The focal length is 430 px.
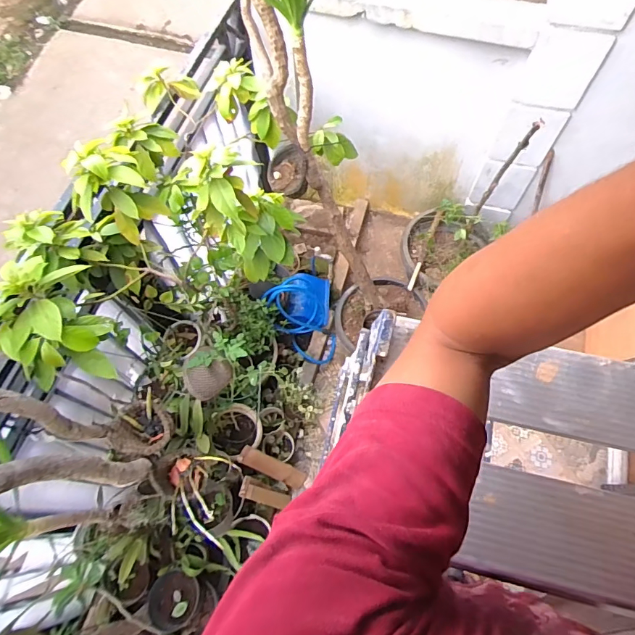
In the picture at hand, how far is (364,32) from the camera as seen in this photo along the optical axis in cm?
187.1

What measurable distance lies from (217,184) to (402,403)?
0.913m

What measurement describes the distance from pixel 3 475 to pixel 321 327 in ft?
6.114

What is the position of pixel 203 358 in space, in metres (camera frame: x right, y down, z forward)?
(-0.383, 0.137, 1.450)

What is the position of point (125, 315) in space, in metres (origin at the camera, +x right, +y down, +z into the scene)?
(-0.691, -0.007, 1.550)

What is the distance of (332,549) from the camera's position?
19.6cm

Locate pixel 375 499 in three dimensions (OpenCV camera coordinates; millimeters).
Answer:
(29, 91, 215)

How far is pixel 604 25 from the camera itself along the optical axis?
1575 millimetres

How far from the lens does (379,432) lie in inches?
9.45

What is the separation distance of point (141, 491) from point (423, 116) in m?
2.100

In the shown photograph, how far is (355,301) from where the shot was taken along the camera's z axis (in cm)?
230.7

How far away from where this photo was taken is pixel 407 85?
2070 millimetres

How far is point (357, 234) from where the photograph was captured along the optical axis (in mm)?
2805

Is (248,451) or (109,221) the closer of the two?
(109,221)

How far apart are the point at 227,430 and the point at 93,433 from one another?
0.815 metres

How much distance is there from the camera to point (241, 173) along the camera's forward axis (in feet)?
7.650

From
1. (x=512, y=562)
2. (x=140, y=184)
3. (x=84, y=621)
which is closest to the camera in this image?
(x=512, y=562)

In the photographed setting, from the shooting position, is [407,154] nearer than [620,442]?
No

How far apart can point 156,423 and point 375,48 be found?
181.2cm

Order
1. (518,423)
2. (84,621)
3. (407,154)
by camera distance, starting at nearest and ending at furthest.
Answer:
(518,423)
(84,621)
(407,154)

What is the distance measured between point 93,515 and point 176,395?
0.612 meters

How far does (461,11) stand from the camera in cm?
170.1

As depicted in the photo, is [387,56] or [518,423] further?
[387,56]
